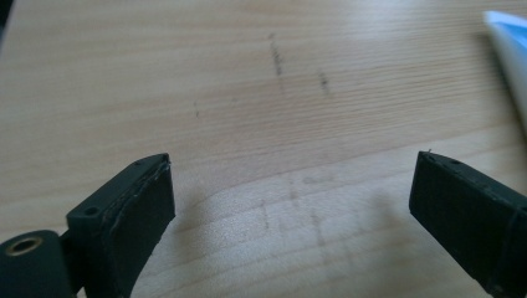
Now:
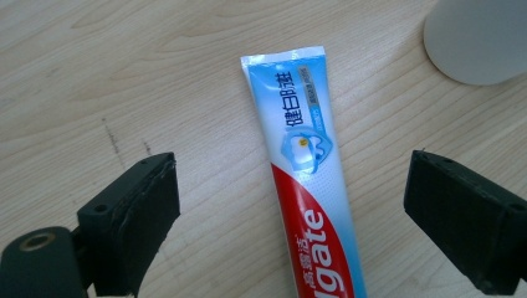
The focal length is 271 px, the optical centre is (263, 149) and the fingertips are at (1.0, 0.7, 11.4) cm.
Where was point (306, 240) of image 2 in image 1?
out of view
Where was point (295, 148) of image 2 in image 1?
out of view
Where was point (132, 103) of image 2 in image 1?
[313, 30]
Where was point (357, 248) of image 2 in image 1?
out of view
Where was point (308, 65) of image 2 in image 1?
out of view
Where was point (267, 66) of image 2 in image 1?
[523, 29]
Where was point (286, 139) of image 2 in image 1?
out of view
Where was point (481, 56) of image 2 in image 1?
out of view
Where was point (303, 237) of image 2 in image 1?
out of view
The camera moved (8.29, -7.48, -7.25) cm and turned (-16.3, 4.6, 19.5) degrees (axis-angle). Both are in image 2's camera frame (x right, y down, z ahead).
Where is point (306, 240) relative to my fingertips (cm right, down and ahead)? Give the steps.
In image 1: out of view, so can't triangulate
Depth by eye ≈ 15.0 cm
Right of the camera = (x − centre x) × depth ÷ focal length = (306 − 263) × 15.0 ÷ 271 = 2.4 cm
Down from the camera = (y − centre y) × depth ÷ focal length = (240 − 149) × 15.0 ÷ 271 = 5.0 cm
Offset = (right, down, depth) − fingertips = (2.4, 5.0, 15.0) − (1.0, 0.7, 11.4) = (1.4, 4.3, 3.6) cm
Between the fingers? no
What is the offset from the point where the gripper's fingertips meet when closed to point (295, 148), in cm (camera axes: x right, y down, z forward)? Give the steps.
In image 1: out of view, so can't triangulate
Depth by eye ≈ 15.9 cm
Right of the camera = (x − centre x) × depth ÷ focal length = (295 − 263) × 15.9 ÷ 271 = 1.9 cm
Down from the camera = (y − centre y) × depth ÷ focal length = (148 − 149) × 15.9 ÷ 271 = -0.1 cm
Offset = (right, down, depth) − fingertips = (1.9, -0.1, 15.9) − (1.0, 0.7, 11.4) = (0.9, -0.8, 4.5) cm
Between the fingers? no
